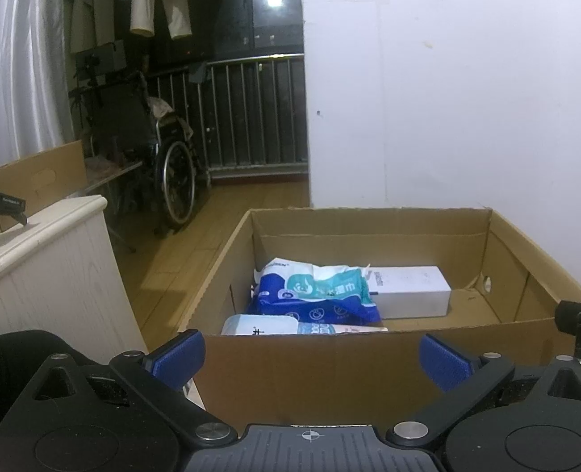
**Question:** Does the wheelchair located at (163, 171) sit beyond the 0.94 m mark from the camera?
**Answer:** yes

**Question:** Who is nearer to the camera, the surface at (134, 82) or the open cardboard box located at (311, 363)?
**Answer:** the open cardboard box located at (311, 363)

**Question:** Give me the depth of the surface at (249, 382). No need to be exact.
**Answer:** 0.2 m

**Question:** Does the surface at (301, 162) appear deeper in the image than the surface at (109, 97)?
**Answer:** yes

